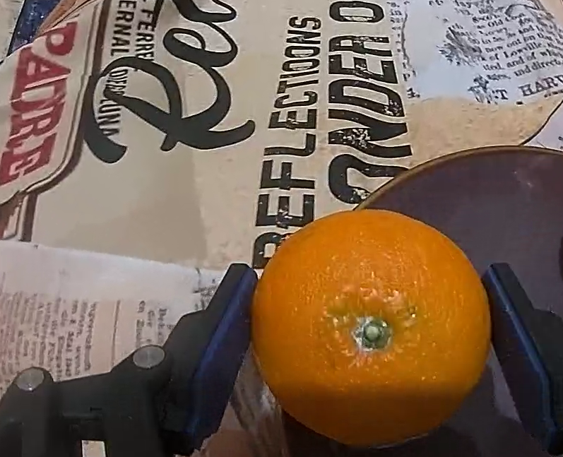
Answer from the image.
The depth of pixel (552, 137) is 18.9 centimeters.
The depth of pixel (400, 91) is 22.9 centimeters.
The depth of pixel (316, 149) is 19.2 centimeters.
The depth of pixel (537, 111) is 20.3 centimeters.
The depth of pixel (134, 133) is 20.5 centimeters.
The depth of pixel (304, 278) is 9.7 centimeters.
